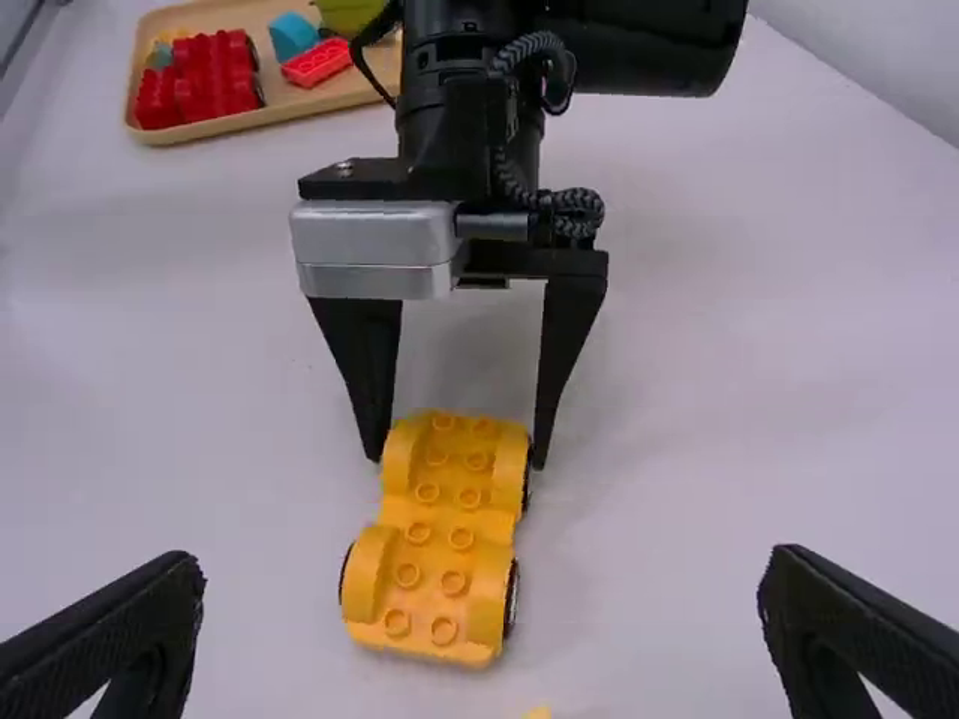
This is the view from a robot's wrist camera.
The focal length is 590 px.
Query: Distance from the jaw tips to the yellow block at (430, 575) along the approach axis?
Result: 8 centimetres.
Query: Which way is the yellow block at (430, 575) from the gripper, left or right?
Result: I'd say left.
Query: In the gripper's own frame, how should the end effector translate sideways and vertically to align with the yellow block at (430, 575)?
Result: It's 2 centimetres to the left and 8 centimetres down.
